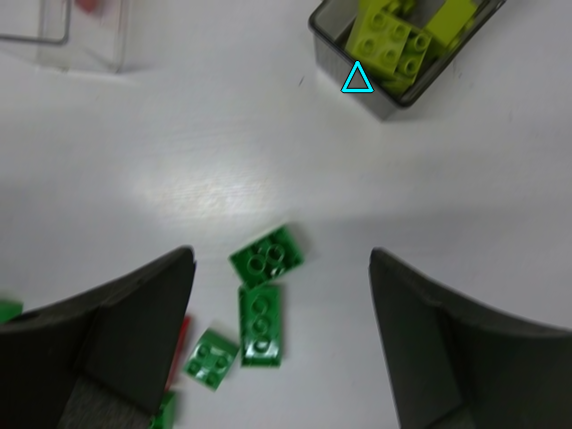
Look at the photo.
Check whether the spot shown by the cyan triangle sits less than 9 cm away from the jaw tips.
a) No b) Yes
a)
